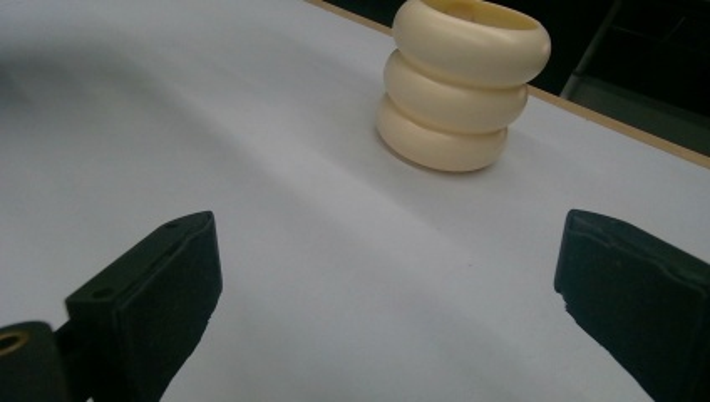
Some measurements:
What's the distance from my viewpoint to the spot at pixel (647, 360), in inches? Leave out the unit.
2.6

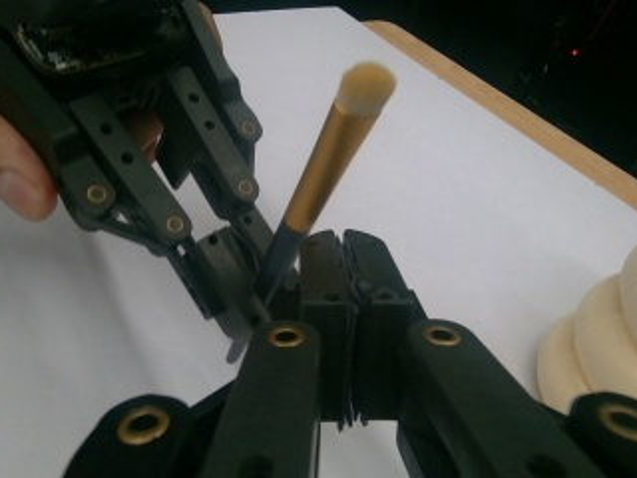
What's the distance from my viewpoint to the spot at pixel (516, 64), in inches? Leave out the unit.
59.1

